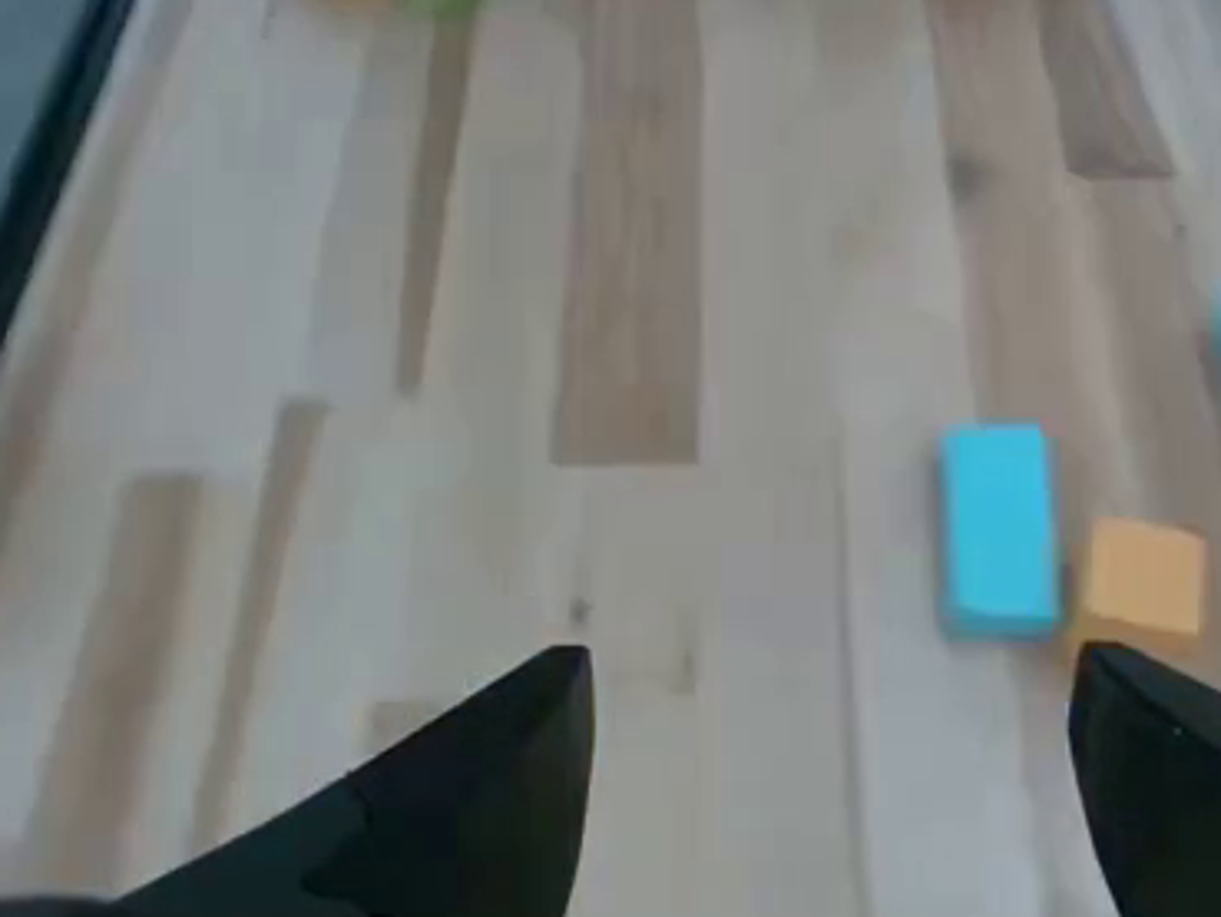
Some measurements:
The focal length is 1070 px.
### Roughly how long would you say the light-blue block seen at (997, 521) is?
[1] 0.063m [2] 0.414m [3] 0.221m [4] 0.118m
1

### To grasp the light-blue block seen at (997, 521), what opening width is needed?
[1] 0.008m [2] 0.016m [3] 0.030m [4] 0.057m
3

